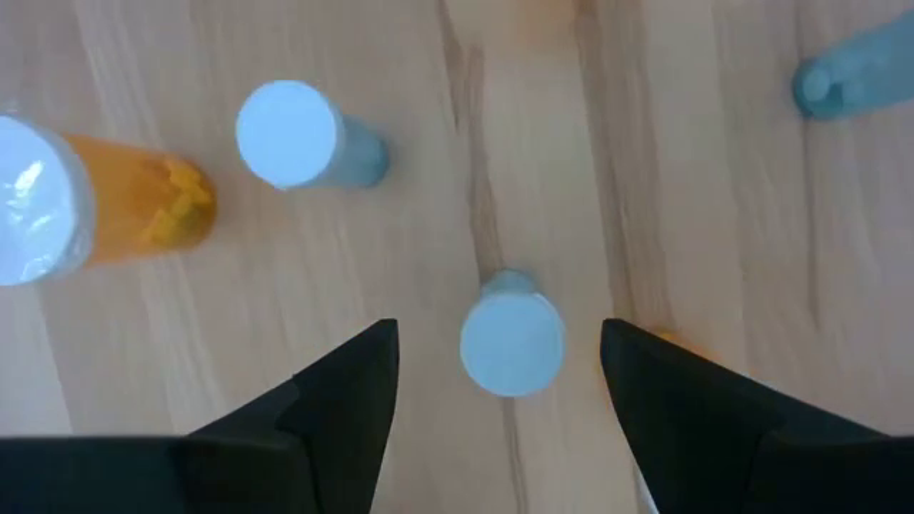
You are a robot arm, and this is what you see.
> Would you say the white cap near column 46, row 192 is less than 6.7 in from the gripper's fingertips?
Yes.
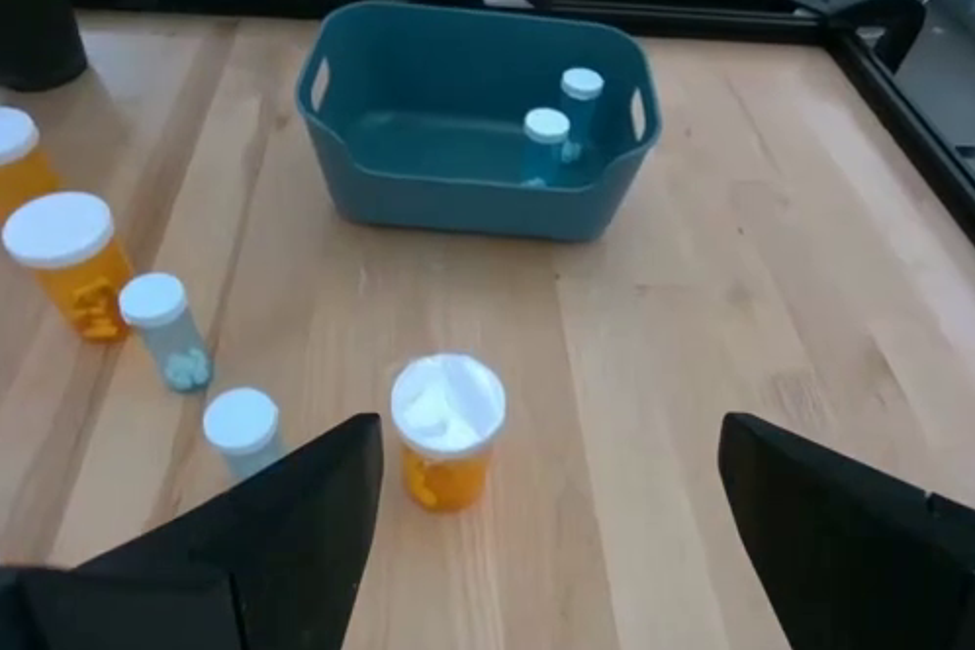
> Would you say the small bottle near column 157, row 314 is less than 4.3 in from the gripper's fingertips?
No.
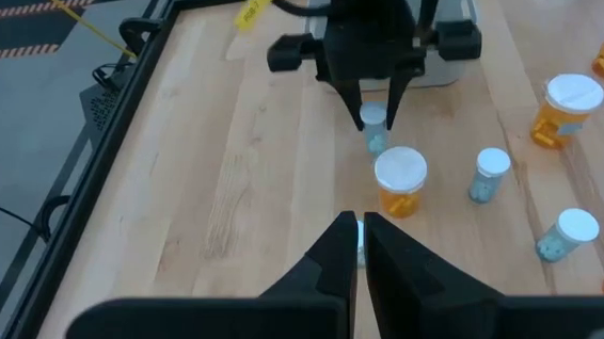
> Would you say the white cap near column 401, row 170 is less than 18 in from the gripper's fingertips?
Yes.
